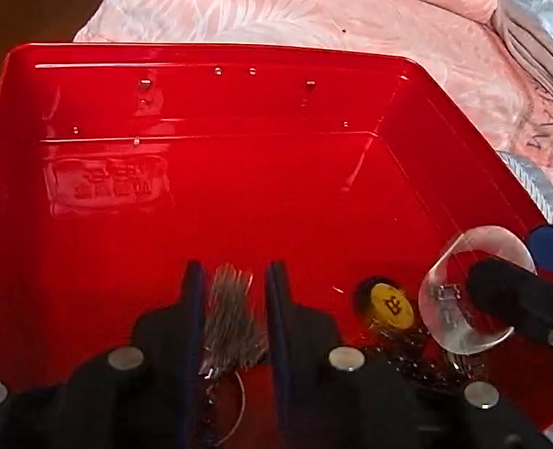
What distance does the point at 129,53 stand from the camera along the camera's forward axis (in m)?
0.21

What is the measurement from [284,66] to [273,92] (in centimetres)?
1.9

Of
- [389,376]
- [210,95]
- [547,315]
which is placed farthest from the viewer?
[210,95]

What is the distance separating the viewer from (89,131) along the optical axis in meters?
0.23

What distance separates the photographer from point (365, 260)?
0.801ft

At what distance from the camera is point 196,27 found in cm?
55.5

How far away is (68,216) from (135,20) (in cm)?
44.9

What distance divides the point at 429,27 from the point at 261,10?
31.5 centimetres

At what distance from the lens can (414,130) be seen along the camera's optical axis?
284 millimetres

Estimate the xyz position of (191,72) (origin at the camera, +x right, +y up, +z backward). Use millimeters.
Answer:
(-46, 83, -231)

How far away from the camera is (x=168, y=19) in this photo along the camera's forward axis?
21.54 inches

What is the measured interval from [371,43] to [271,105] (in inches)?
15.76

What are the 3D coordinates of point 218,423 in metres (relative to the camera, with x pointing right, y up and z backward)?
(-0.022, -0.081, -0.166)

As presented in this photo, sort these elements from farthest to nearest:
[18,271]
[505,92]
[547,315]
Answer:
[505,92] → [18,271] → [547,315]

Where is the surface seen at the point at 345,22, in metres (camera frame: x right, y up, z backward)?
(0.107, 0.296, -0.606)

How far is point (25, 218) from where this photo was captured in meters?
0.18

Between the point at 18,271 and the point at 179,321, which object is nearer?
the point at 179,321

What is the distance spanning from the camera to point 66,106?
215 mm

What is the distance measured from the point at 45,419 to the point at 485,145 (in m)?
0.24

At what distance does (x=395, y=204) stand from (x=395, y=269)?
52 millimetres

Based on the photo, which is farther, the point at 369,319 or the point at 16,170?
the point at 369,319

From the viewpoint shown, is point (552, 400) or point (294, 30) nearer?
point (552, 400)

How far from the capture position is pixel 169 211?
8.99 inches
